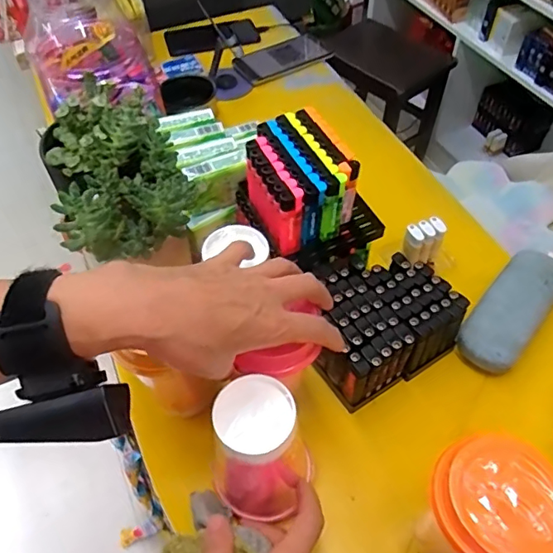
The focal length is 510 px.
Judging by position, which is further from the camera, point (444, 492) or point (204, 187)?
point (204, 187)

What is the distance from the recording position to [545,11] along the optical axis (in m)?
1.31

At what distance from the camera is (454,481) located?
0.32 meters

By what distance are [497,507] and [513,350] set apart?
0.21 meters

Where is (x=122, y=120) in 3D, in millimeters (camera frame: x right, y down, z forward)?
(-138, -140, 458)

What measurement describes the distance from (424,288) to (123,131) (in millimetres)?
310

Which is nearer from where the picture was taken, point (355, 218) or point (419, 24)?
point (355, 218)

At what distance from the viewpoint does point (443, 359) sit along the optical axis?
519 millimetres

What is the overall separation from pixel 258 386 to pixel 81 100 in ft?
1.17

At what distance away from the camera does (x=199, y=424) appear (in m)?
0.49

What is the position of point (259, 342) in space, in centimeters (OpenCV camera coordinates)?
(-1.1, 4.1, 32.2)

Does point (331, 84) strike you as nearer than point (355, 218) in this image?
No

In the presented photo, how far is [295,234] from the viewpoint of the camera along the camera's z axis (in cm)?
46.7

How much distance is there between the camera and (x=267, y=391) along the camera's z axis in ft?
1.15

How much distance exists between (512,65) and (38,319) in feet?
5.19

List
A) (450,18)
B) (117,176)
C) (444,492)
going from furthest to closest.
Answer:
(450,18)
(117,176)
(444,492)

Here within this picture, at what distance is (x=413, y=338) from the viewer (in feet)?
1.45

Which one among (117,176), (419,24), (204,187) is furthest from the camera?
(419,24)

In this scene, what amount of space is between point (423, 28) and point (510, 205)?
1.04m

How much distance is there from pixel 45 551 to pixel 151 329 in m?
1.21

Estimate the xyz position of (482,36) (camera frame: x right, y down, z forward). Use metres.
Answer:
(0.620, -0.722, 1.544)

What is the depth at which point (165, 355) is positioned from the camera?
28.7 centimetres

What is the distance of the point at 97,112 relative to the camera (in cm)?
51.8
